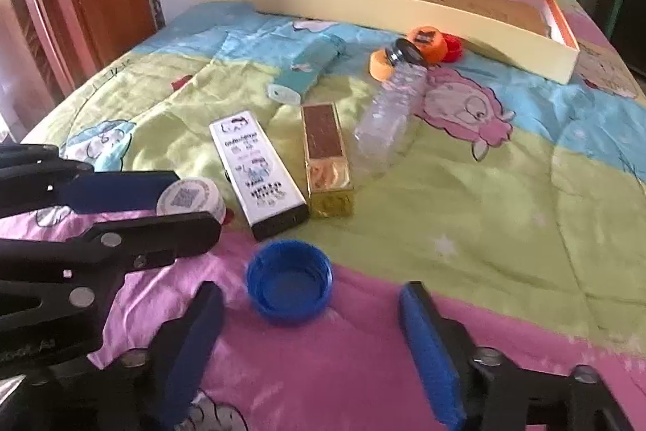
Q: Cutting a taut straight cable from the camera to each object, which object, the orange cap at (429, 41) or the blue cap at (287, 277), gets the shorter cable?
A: the blue cap
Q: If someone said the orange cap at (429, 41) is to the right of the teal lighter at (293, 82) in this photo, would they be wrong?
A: no
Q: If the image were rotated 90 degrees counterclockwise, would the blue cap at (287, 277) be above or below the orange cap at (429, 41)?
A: below
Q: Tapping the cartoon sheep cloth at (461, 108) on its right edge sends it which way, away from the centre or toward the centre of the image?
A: toward the centre
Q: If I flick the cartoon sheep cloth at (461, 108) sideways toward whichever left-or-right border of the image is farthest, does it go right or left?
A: left
